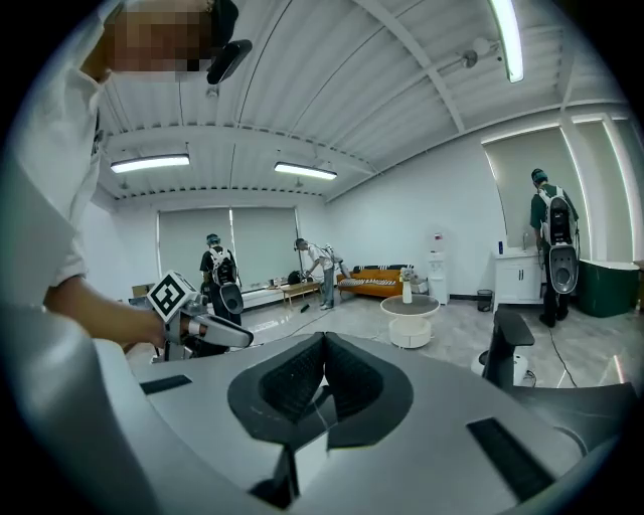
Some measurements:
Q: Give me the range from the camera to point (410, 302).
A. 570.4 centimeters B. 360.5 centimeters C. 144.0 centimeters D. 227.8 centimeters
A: C
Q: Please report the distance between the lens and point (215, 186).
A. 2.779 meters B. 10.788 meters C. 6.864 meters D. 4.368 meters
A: A
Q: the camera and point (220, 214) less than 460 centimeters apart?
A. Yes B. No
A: A
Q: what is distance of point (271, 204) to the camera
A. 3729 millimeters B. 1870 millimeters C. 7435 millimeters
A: A
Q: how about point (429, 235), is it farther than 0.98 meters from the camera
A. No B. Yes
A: B
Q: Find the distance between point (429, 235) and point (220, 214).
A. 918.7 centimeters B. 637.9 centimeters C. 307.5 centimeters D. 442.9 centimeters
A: D
